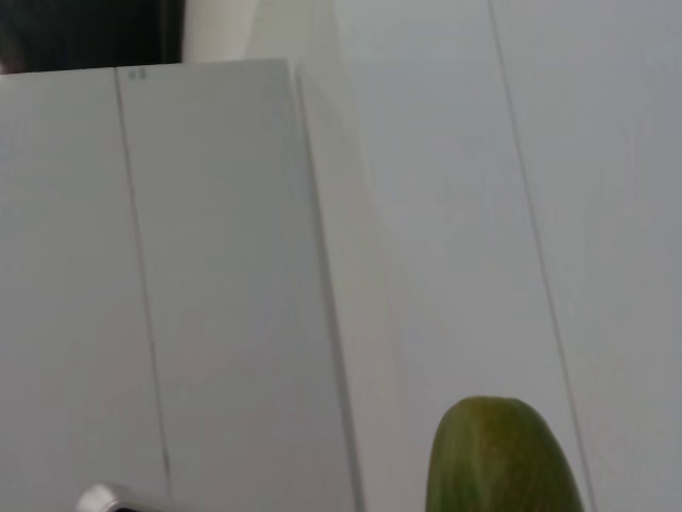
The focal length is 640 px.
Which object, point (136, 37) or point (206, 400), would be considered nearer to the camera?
point (206, 400)

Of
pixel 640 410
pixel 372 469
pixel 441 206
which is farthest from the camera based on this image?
pixel 372 469

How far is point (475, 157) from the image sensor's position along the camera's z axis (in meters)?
0.606

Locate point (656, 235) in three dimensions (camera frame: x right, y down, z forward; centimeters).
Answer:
(19.8, -1.4, 41.7)

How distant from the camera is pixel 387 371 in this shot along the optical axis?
0.921 metres

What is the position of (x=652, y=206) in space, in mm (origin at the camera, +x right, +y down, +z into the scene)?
(194, -33, 416)

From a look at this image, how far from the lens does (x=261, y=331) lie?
3.709ft

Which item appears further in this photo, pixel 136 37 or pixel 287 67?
pixel 136 37

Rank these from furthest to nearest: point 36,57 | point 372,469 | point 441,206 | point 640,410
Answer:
1. point 36,57
2. point 372,469
3. point 441,206
4. point 640,410

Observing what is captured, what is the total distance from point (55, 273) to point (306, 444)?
0.510 m

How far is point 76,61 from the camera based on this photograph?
2559 millimetres

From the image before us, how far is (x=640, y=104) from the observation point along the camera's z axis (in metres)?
0.412

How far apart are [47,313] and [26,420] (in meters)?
0.175

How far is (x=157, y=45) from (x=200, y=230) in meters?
1.769

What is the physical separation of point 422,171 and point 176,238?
55.7 centimetres

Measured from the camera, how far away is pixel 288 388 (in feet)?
3.702

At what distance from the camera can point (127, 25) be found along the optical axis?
102.52 inches

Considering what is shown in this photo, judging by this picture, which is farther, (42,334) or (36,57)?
(36,57)

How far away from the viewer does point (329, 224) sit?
3.496 feet

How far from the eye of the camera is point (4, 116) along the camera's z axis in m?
1.088

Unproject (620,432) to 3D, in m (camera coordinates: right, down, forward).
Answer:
(0.201, 0.129, 0.481)

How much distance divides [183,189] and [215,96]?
177mm

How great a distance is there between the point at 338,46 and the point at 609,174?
550mm
